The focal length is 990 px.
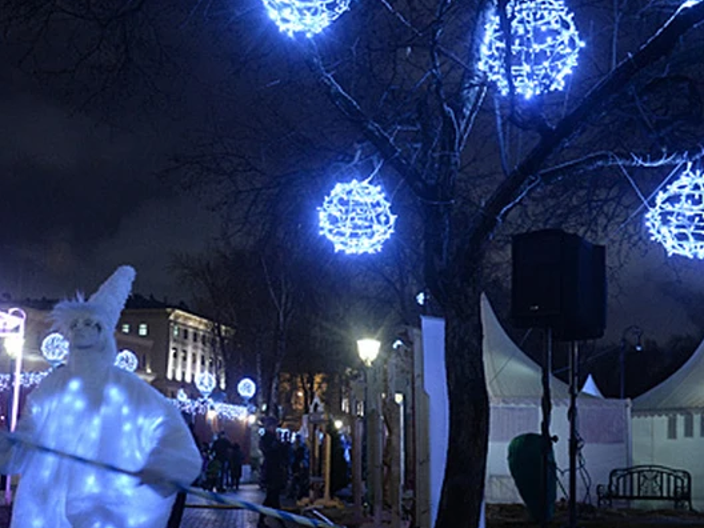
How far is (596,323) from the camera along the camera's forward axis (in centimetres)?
841

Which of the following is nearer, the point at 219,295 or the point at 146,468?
the point at 146,468

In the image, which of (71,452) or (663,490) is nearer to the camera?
(71,452)

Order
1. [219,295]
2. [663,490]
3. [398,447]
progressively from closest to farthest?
[398,447] < [663,490] < [219,295]

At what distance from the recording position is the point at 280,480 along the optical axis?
19.0 m

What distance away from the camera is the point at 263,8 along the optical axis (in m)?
9.87

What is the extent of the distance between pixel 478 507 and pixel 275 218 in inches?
223

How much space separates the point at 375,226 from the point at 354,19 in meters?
2.25

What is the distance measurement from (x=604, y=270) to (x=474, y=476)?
6.69 ft

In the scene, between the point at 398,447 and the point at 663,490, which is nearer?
the point at 398,447

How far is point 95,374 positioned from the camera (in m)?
6.16

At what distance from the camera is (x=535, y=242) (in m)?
8.29

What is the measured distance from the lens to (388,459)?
15.8m

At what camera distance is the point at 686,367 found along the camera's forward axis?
25.9m

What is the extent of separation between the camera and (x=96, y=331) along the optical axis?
634 cm

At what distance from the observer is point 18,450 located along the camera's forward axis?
5.91 m

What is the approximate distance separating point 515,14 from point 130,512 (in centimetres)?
565

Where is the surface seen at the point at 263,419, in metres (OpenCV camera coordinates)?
(-1.87, 3.28, 20.77)

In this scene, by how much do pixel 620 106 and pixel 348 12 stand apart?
279cm

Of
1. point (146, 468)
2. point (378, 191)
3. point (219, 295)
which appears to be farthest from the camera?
point (219, 295)

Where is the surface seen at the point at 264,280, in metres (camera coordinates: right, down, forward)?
(-3.80, 0.72, 42.80)

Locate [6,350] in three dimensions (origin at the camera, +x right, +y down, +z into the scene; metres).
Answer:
(-8.00, 1.99, 22.29)

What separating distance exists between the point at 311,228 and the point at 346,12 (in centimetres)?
463
